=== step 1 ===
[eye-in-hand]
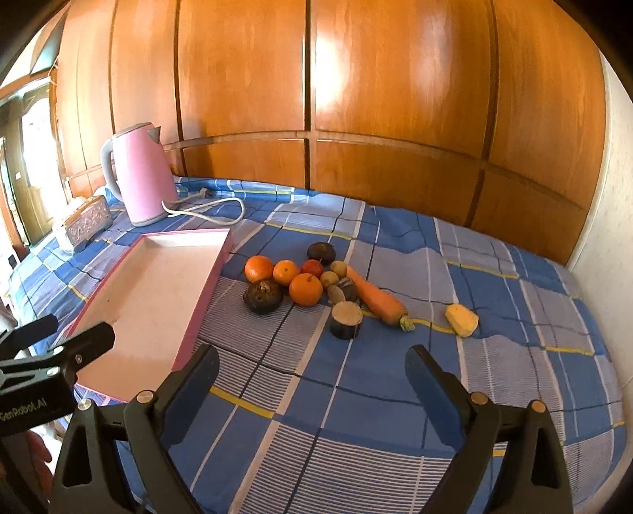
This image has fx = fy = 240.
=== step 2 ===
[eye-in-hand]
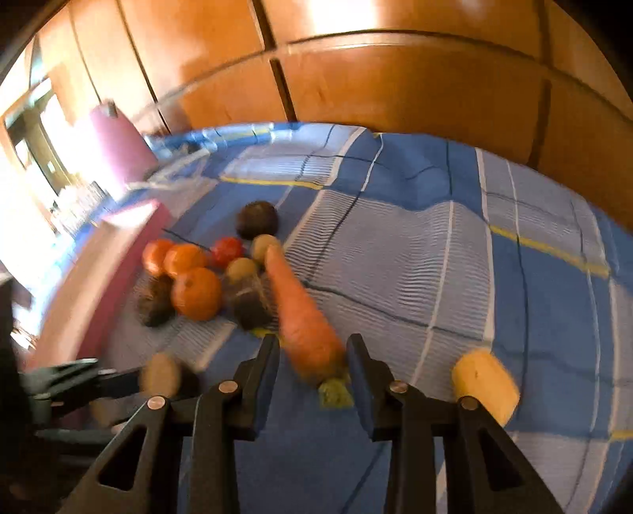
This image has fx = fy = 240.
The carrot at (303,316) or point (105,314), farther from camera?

Point (105,314)

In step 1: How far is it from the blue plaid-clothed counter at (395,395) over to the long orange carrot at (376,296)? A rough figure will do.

12 centimeters

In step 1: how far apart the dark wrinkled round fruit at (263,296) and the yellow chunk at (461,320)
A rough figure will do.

24 centimeters

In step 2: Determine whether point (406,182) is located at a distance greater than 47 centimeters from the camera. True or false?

False

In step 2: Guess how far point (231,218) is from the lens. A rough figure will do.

25 centimeters

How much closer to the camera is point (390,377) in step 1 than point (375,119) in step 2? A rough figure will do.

7 centimeters

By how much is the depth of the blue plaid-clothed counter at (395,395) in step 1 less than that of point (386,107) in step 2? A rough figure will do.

7 centimeters

